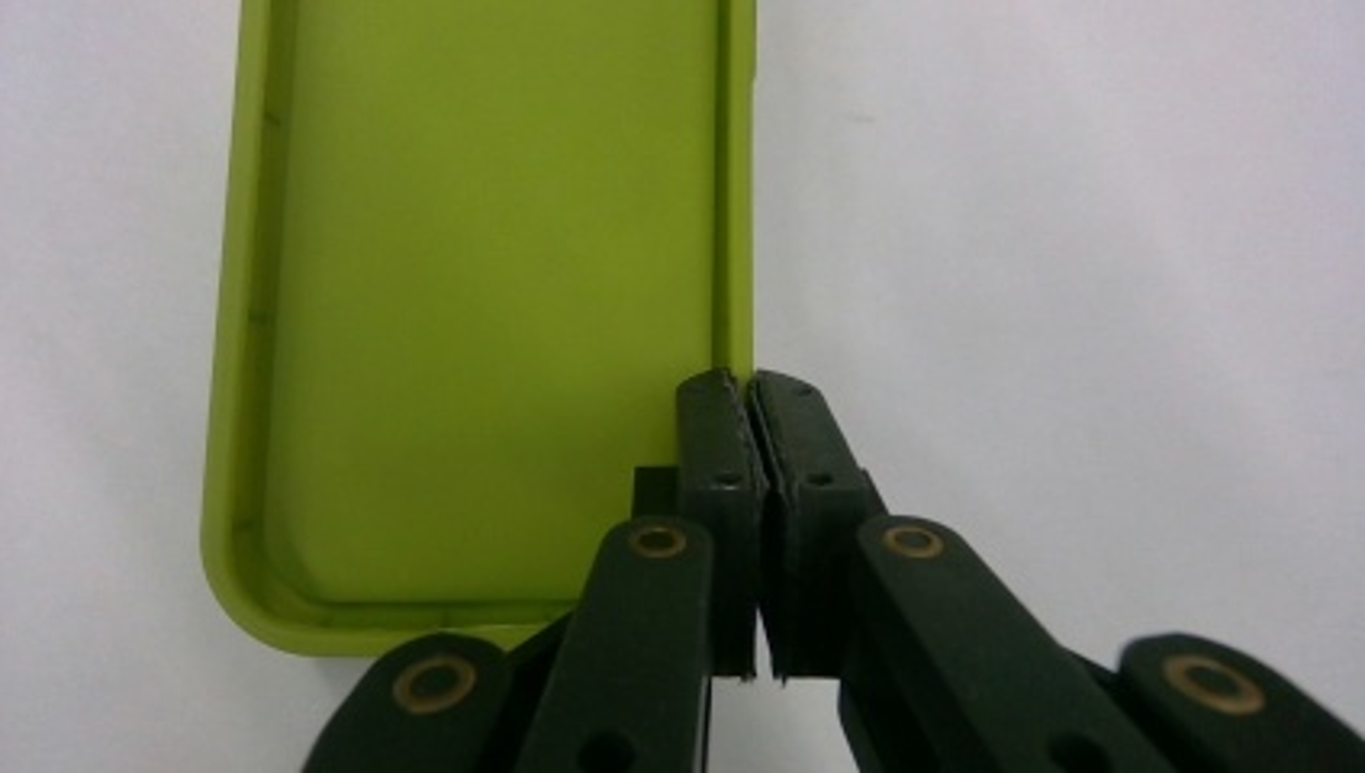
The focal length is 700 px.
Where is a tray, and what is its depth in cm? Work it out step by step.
Location: (484, 243)
Endpoints: (219, 323), (747, 329)
Apparent size = √((747 − 219)² + (329 − 323)²) = 528 px
Physical size ≈ 6.5 cm
Distance from the camera = focal length × physical size ÷ apparent size = 700 × 6.5 ÷ 528 = 8.6 cm
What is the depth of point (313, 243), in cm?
9.1
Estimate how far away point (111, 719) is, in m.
0.115
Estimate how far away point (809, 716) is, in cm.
13.4
